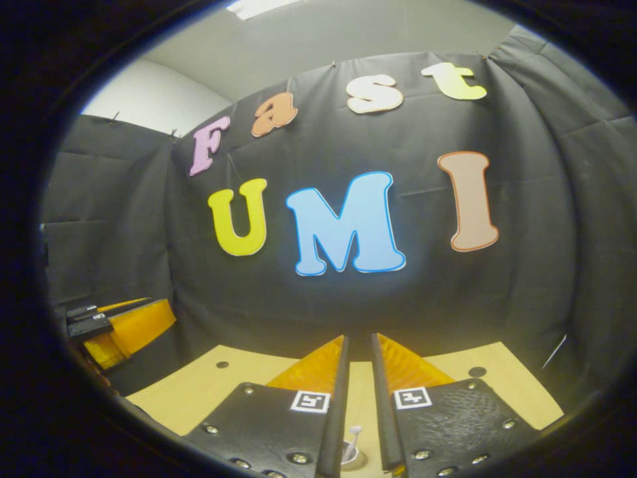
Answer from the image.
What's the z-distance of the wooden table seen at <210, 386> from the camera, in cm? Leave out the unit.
48.2

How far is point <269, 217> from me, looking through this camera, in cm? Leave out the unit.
69.0

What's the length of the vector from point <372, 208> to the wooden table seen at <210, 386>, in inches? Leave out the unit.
31.4

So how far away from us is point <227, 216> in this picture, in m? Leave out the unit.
0.775

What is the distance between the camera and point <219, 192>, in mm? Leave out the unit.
797

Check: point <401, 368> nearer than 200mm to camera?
Yes

